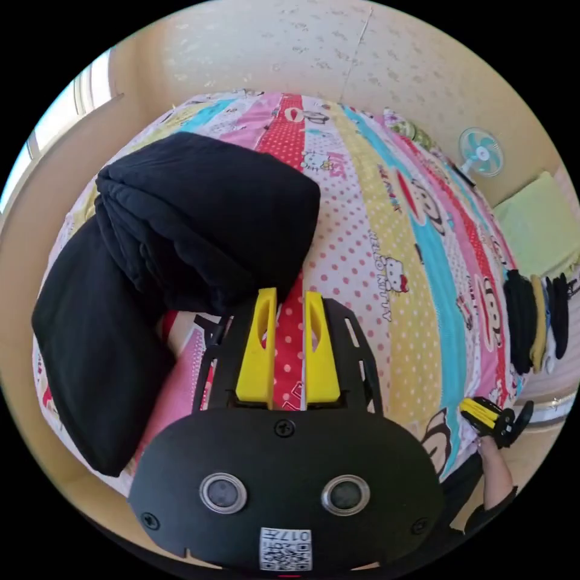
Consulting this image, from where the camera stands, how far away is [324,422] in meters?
0.05

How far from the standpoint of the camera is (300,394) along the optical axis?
0.16 meters

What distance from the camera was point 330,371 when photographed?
7.1cm

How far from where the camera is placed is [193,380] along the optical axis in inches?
6.20

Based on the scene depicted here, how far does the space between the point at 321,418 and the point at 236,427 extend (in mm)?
29

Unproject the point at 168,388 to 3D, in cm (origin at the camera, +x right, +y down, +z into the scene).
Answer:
(-14.5, 10.6, 14.9)

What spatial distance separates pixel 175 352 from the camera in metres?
0.16

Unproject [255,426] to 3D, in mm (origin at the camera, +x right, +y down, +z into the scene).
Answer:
(-12, 43, 46)

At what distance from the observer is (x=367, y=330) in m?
0.19

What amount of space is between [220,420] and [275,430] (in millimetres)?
19

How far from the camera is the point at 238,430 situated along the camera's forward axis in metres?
0.04

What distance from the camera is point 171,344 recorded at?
16.6cm

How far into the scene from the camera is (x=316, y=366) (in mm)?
73

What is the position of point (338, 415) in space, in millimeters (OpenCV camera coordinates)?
(16, 41, 50)
